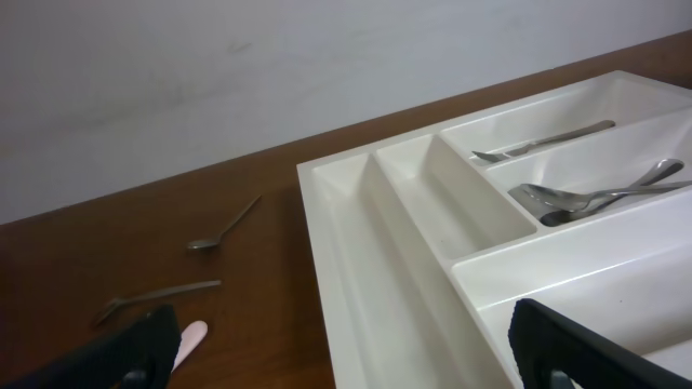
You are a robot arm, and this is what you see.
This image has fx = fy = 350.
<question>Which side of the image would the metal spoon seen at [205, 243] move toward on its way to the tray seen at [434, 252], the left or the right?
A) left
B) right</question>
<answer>B)</answer>
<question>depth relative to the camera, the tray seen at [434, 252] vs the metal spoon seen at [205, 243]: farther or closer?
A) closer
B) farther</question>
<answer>A)</answer>
